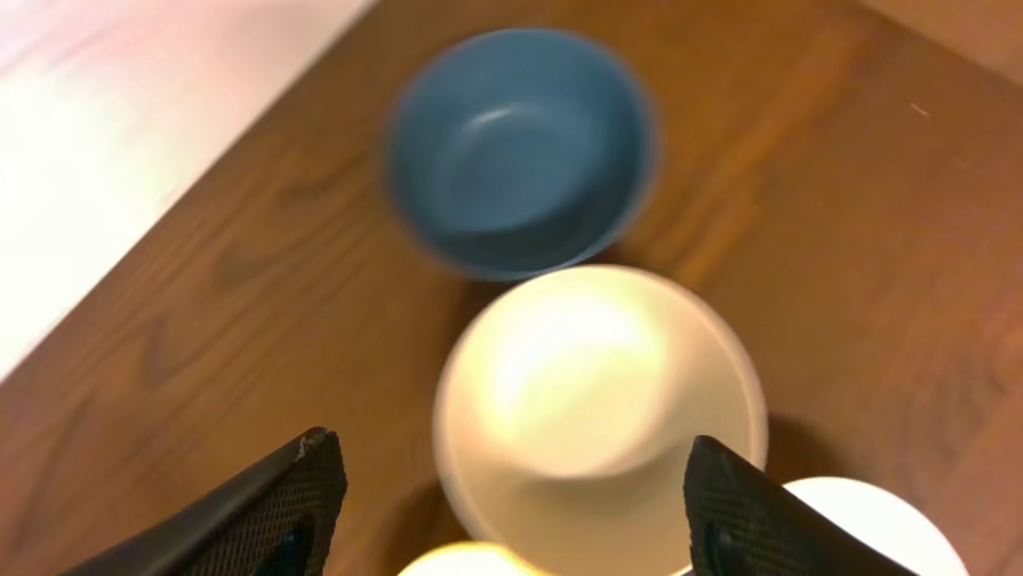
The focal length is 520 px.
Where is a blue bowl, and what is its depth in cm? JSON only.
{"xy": [523, 154], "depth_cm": 38.9}
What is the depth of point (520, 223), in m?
0.376
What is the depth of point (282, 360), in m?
0.376
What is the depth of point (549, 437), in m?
0.337
